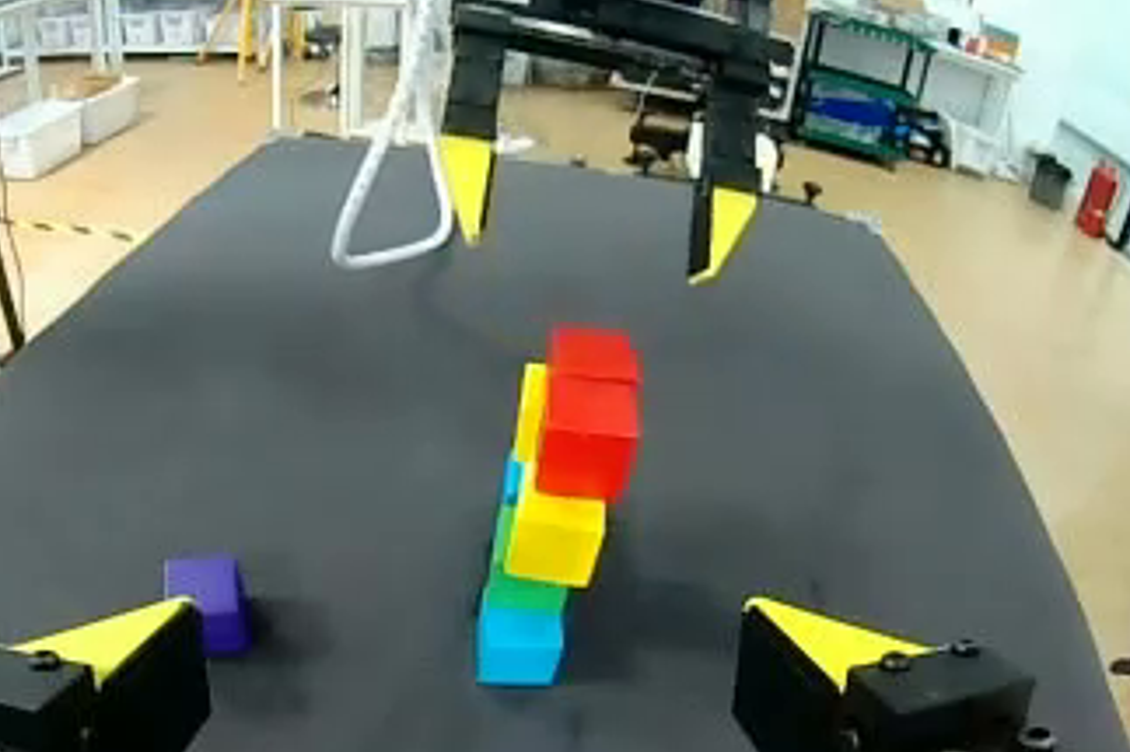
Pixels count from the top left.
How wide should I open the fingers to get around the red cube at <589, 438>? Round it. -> About 3 cm
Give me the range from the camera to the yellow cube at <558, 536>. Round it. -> About 24 cm
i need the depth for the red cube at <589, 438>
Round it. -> About 24 cm
